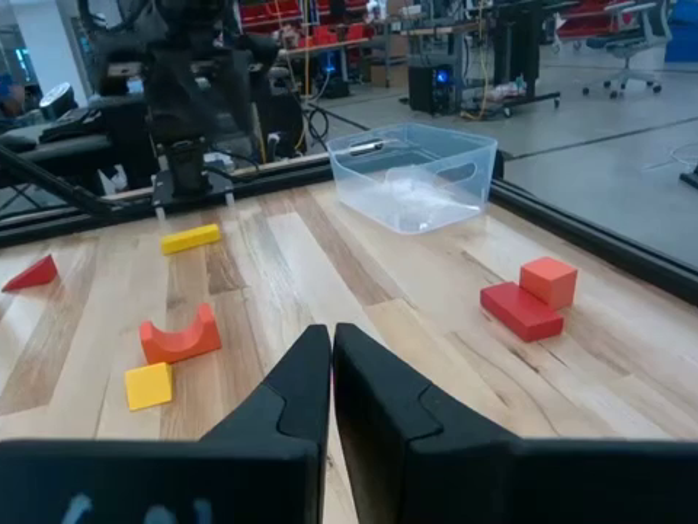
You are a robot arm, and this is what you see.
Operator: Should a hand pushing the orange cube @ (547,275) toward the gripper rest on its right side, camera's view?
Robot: yes
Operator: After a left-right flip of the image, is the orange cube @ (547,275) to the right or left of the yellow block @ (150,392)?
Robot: left
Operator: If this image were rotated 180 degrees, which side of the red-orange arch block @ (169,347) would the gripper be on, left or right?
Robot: left
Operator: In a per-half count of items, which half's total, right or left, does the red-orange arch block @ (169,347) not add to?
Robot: right
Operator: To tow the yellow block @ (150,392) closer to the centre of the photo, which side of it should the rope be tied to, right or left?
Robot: right
